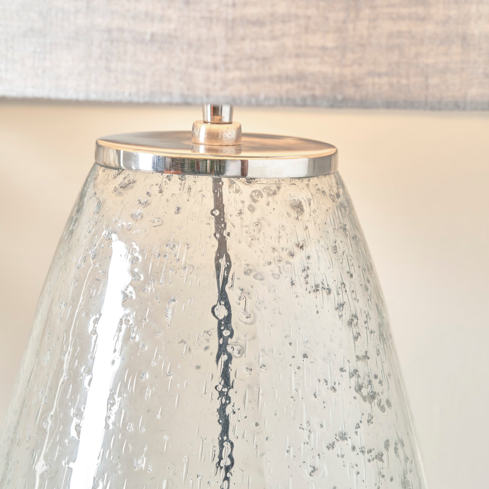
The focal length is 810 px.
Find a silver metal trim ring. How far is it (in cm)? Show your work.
Location: (216, 163)
Opposite edges: (95, 159), (335, 168)
Size in the image = √((335 − 95)² + (168 − 159)²) = 240 px
Actual size ≈ 9.8 cm
Distance from the camera = focal length × actual size / size in the image = 810 × 9.8 / 240 = 33.1 cm
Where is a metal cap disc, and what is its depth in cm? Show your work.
Location: (218, 156)
Opposite edges: (97, 150), (337, 160)
Size in the image = √((337 − 97)² + (160 − 150)²) = 240 px
Actual size ≈ 10.0 cm
Distance from the camera = focal length × actual size / size in the image = 810 × 10.0 / 240 = 33.8 cm
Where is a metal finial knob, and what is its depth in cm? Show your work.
Location: (216, 127)
Opposite edges: (191, 128), (240, 126)
Size in the image = √((240 − 191)² + (128 − 126)²) = 49 px
Actual size ≈ 2.1 cm
Distance from the camera = focal length × actual size / size in the image = 810 × 2.1 / 49 = 34.7 cm
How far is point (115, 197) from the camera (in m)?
0.34
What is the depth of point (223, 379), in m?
0.33
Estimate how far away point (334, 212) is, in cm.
35.3
